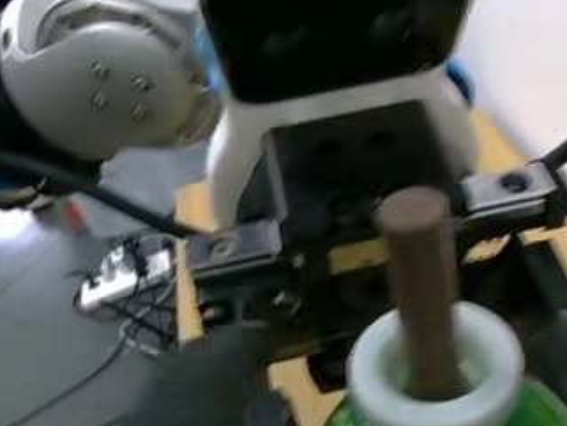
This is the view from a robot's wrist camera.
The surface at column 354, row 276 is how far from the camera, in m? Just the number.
0.134
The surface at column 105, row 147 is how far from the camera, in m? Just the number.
0.257
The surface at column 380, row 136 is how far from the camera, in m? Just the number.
0.142
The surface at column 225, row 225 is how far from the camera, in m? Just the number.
0.166
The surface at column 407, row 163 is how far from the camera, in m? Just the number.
0.138
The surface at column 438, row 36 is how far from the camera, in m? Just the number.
0.117
